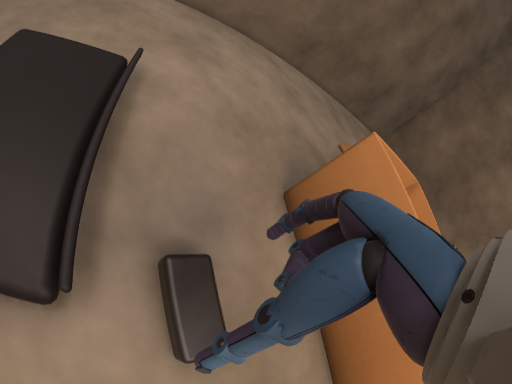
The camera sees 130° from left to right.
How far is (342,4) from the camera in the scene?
795 mm

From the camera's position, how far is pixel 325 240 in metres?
0.153

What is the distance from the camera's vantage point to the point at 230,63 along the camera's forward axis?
2.058 ft

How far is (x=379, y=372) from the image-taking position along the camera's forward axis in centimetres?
23.7

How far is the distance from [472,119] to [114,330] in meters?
2.489

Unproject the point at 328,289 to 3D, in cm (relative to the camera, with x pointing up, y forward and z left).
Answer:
(-3.7, 7.8, -2.8)

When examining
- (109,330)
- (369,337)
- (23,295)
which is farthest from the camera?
(369,337)

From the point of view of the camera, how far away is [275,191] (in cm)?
44.9

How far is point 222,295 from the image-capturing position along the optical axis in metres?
0.269

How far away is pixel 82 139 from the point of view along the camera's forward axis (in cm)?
20.4

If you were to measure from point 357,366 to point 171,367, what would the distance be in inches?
11.39

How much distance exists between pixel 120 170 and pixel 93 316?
0.181 m

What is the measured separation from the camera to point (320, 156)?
0.696m

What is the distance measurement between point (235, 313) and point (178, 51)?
58.7 centimetres

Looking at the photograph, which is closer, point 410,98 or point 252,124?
point 252,124

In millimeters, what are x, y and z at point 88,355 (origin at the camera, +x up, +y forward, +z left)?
(-158, 134, 162)

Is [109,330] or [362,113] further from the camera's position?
[362,113]

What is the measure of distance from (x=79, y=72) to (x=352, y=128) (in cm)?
141.3

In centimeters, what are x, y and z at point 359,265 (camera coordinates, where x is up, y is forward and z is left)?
(-2.7, 7.5, -3.8)

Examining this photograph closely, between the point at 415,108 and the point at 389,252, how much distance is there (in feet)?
7.533

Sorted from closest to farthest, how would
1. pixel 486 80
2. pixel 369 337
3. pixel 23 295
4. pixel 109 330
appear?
pixel 23 295, pixel 109 330, pixel 369 337, pixel 486 80

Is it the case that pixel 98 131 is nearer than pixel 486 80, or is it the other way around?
pixel 98 131

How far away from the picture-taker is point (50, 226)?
0.478 ft
